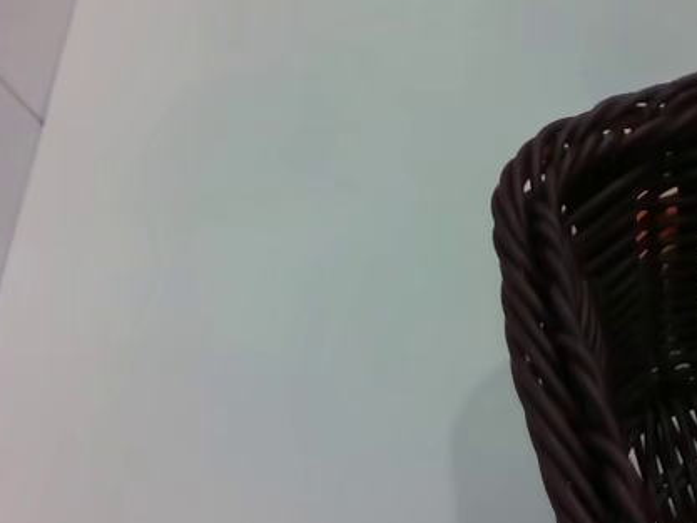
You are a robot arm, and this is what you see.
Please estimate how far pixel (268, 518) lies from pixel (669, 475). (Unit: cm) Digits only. 16.1
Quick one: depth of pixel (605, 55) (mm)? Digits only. 485
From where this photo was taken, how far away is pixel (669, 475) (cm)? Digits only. 35.9
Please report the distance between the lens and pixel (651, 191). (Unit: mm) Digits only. 311
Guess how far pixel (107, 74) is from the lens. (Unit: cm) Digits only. 63.1
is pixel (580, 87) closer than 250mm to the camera No.
